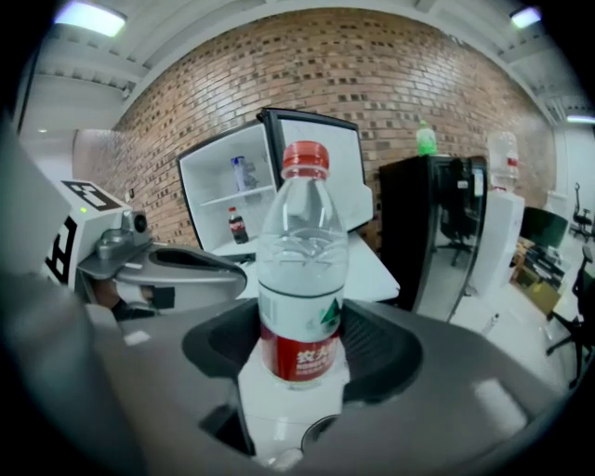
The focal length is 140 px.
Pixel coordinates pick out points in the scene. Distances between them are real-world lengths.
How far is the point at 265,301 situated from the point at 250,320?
0.057 feet

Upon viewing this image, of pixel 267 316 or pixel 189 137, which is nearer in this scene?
pixel 267 316

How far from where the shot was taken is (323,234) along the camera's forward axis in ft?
0.232

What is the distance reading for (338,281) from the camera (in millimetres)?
74

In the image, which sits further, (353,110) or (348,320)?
(353,110)

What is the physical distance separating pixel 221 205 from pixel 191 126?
2.377 feet

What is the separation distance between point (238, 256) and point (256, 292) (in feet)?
0.700

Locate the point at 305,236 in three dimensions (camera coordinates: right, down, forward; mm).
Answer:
(3, 1, 69)

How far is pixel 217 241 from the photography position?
23.71 inches

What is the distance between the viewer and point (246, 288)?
382 mm

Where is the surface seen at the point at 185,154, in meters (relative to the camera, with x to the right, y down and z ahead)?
(-0.433, -0.307, 0.408)

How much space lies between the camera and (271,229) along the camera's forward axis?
0.244ft

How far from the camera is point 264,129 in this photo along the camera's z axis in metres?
0.366

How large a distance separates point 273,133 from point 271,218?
1.182 feet

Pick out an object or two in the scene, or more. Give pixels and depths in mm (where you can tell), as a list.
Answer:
- rough brick wall [372,85]
- black cabinet [428,233]: 396 mm
- water bottle [300,270]

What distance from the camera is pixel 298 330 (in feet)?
0.227

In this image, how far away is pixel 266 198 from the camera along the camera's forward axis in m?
0.638

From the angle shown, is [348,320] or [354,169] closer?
[348,320]
